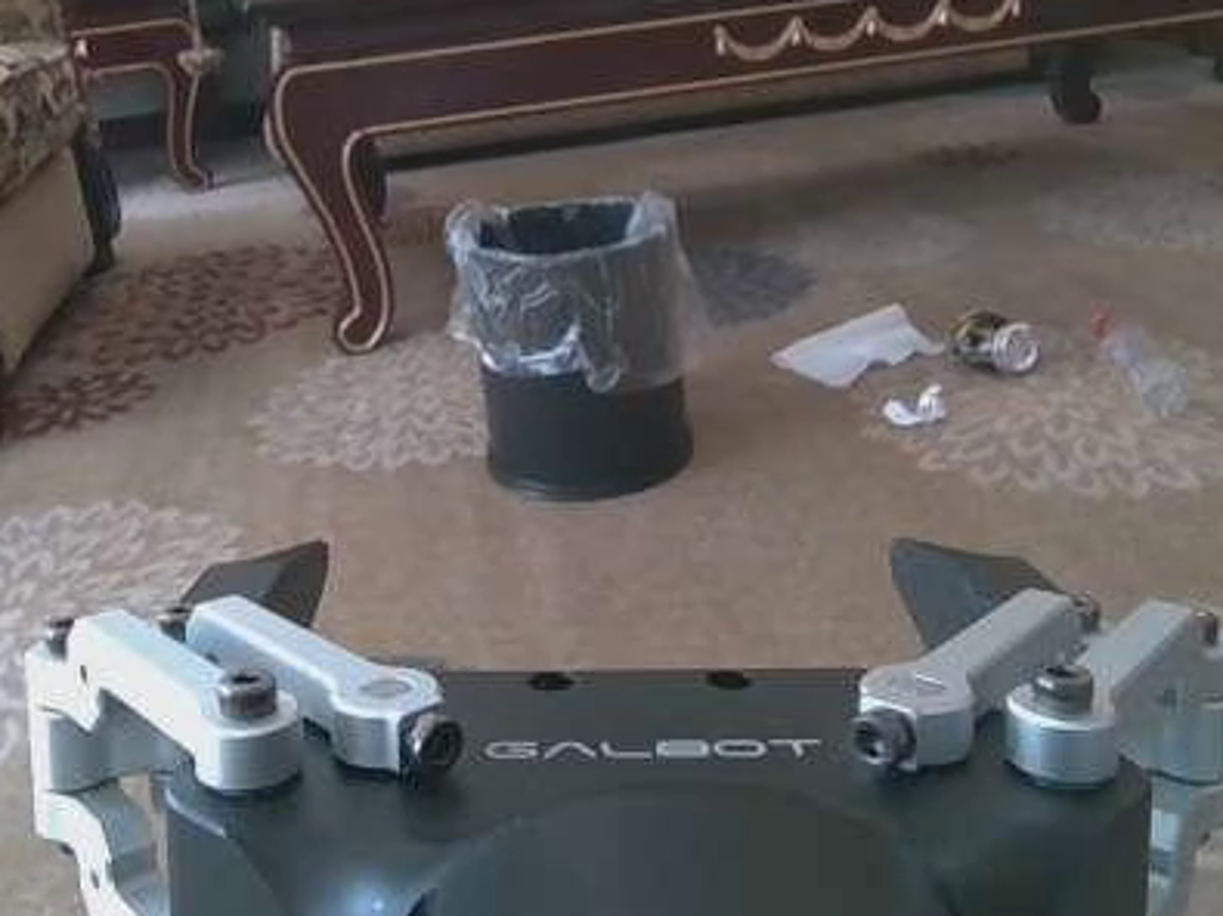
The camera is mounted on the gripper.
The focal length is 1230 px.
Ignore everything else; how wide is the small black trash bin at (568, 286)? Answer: About 0.203 metres across.
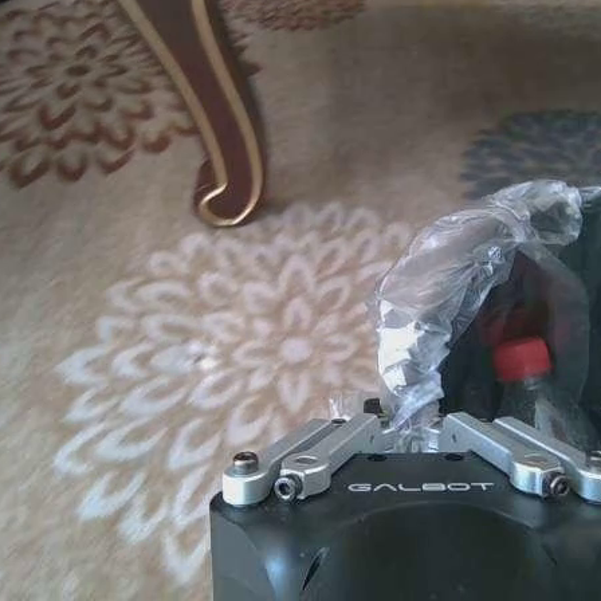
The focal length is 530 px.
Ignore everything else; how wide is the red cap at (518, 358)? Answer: About 0.021 metres across.
